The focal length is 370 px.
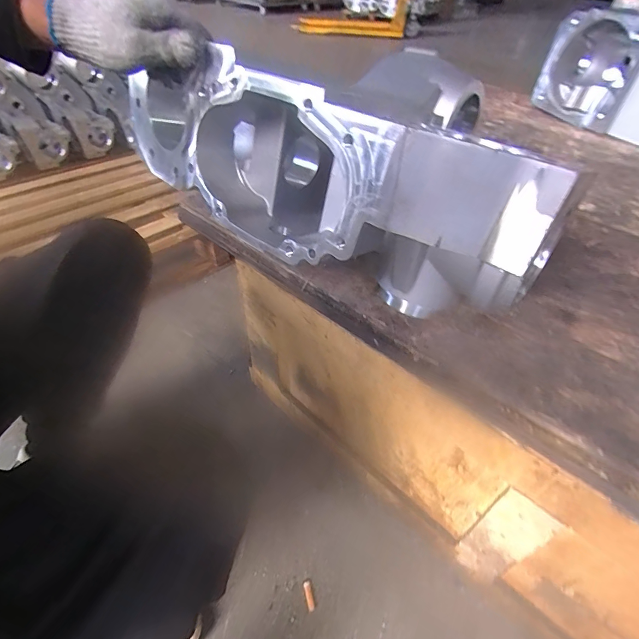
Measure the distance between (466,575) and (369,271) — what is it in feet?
1.776

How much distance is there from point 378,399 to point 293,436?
32.8 cm

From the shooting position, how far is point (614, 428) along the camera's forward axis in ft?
0.914

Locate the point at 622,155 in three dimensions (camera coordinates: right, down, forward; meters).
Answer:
(0.552, -0.298, 0.682)

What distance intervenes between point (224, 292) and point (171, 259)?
23.9 cm

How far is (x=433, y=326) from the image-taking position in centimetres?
35.7

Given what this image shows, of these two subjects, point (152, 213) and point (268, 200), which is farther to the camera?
point (152, 213)

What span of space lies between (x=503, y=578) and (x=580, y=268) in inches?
18.69

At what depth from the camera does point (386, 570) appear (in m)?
0.642

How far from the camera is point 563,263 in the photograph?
1.417 ft

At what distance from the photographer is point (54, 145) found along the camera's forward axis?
128.8 centimetres

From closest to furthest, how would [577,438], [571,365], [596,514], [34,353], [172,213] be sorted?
1. [577,438]
2. [571,365]
3. [596,514]
4. [34,353]
5. [172,213]

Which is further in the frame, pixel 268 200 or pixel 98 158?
pixel 98 158

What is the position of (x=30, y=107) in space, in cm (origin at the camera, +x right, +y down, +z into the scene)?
(-98.3, -71.9, 127.4)

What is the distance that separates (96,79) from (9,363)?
1253 millimetres

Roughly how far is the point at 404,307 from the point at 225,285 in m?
0.886

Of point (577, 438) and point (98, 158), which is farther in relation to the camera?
point (98, 158)

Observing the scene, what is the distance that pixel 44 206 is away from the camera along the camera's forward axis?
4.034 feet

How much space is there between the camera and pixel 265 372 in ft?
2.716

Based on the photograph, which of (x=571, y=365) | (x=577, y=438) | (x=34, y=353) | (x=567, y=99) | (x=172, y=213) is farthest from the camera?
(x=172, y=213)

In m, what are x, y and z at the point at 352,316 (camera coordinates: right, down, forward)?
(0.033, -0.003, 0.379)

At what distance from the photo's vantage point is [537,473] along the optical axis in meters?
0.416

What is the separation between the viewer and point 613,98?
2.369 ft
